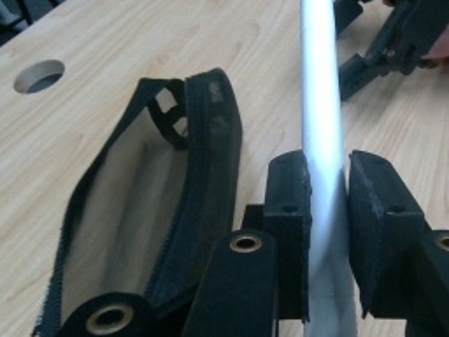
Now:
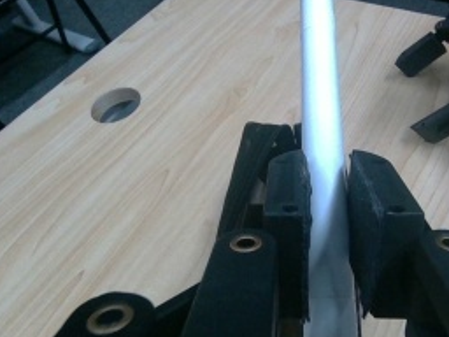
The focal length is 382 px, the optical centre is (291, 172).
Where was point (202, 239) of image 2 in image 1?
[106, 199]
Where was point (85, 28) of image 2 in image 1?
hidden
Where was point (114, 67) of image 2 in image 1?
[43, 41]
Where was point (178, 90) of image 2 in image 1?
[102, 60]
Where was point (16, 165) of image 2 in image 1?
out of view
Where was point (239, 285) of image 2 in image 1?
on the gripper
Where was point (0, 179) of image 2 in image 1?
out of view
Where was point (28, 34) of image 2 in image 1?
out of view
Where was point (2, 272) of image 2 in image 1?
out of view
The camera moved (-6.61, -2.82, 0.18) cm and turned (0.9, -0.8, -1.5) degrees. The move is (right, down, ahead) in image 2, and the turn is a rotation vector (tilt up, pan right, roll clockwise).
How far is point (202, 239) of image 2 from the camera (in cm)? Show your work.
Match in image 1: (106, 199)
Lens distortion: small
Without the rotation = (106, 199) rotated by (-0.9, 0.8, 1.5) degrees = (112, 200)
Shift in x = 112 − 202 = -90 px
Pixels from centre = 112 − 291 = -179 px
Depth = (focal length × move right − pixels from centre × move ahead) / shift = (382 × (-6.61) − (-179) × 0.18) / (-90) = (-2525.02 − (-32.22)) / (-90) = -2492.8 / (-90) = 27.7 cm
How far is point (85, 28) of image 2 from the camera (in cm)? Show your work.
Match in image 1: hidden, so can't triangulate
Depth by eye ≈ 148.4 cm
